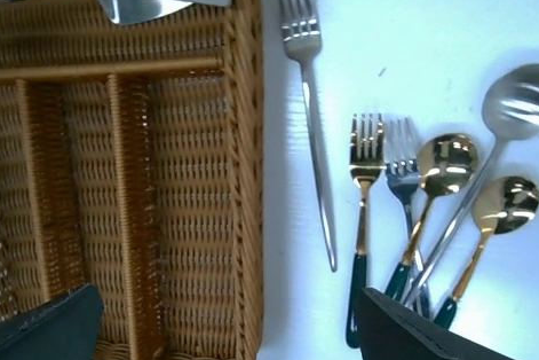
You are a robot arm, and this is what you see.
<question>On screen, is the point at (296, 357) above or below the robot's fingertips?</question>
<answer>below</answer>
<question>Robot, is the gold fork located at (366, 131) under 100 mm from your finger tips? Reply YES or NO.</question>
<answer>NO</answer>
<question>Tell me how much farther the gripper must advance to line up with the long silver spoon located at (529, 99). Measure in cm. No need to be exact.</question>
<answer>18 cm</answer>
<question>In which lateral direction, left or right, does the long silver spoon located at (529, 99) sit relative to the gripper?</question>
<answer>right</answer>
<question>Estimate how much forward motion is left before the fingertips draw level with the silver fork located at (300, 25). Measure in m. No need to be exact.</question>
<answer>0.25 m</answer>
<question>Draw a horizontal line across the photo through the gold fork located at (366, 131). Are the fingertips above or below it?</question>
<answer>below</answer>
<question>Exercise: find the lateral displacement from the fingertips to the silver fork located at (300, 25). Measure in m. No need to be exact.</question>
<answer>right: 0.05 m</answer>
